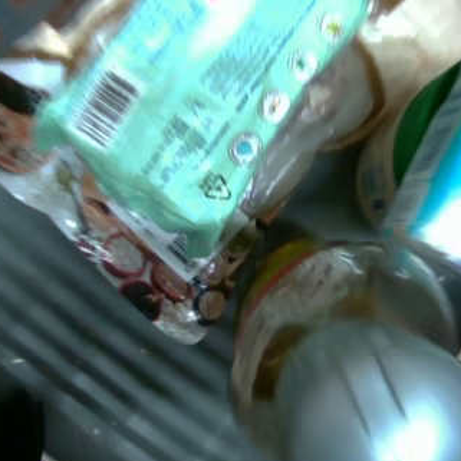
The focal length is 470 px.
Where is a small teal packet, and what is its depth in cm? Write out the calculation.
Position in the image: (171, 112)
Opposite edges: (126, 22), (282, 125)
Size in the image = √((282 - 126)² + (125 - 22)²) = 187 px
True size ≈ 6.5 cm
Distance from the camera = focal length × true size / size in the image = 470 × 6.5 / 187 = 16.3 cm
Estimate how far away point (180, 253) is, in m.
0.200
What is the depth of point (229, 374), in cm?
23.0
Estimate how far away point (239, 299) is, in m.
0.225
